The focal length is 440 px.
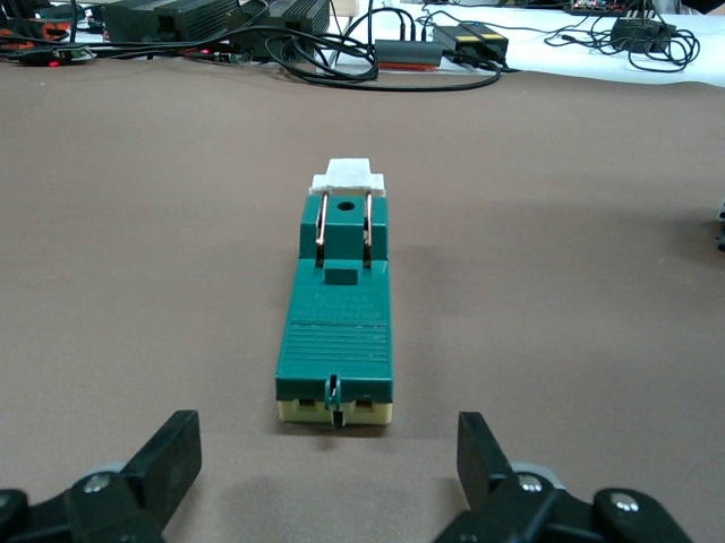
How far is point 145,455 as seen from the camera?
0.12m

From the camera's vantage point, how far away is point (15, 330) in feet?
0.69

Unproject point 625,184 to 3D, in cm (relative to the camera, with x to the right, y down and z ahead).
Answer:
(20.5, -7.2, 34.4)

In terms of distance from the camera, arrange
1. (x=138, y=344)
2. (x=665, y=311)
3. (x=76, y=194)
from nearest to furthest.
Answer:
(x=138, y=344), (x=665, y=311), (x=76, y=194)

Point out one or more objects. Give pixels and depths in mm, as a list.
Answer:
- load switch [337, 306]: 186 mm

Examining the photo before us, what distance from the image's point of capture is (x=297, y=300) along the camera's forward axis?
0.19 meters

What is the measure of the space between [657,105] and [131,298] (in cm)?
57.3

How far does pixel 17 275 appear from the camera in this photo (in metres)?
0.24

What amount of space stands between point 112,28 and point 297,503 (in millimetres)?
762

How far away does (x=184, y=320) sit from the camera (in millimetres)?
218

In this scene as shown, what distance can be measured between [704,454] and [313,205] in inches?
7.60

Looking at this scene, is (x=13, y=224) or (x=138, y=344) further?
(x=13, y=224)

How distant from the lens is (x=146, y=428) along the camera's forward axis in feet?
0.56

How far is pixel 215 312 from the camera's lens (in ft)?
0.73

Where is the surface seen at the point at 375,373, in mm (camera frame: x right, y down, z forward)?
(4, 35, 159)

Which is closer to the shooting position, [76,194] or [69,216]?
[69,216]

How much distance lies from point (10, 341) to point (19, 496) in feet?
0.46

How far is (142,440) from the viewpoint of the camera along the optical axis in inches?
6.60
